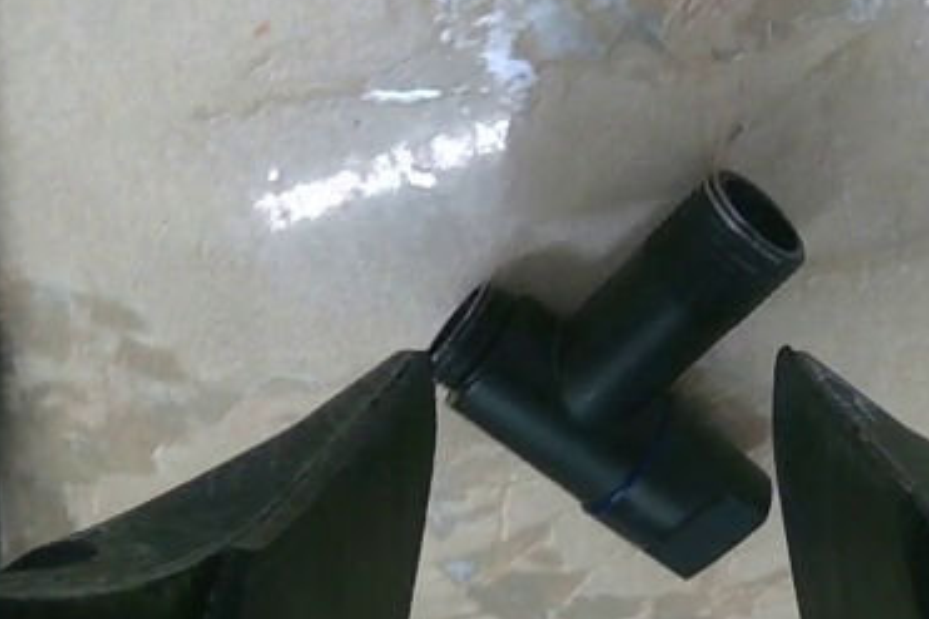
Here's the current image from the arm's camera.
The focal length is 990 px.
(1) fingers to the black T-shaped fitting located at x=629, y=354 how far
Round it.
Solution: The fingertips are 1 centimetre from the black T-shaped fitting located at x=629, y=354.
